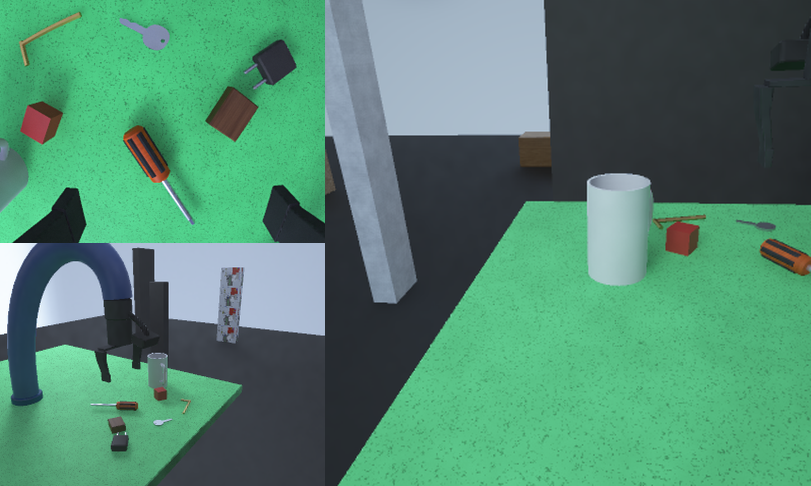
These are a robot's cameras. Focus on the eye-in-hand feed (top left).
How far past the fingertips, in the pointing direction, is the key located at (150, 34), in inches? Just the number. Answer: 4.6
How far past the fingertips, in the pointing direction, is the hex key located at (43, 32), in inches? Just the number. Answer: 4.4
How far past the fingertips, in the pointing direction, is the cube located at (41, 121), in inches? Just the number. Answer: 3.4
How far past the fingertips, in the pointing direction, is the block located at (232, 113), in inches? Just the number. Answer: 4.0
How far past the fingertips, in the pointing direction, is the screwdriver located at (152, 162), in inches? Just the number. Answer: 3.7
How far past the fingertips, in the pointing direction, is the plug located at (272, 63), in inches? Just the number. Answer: 4.1
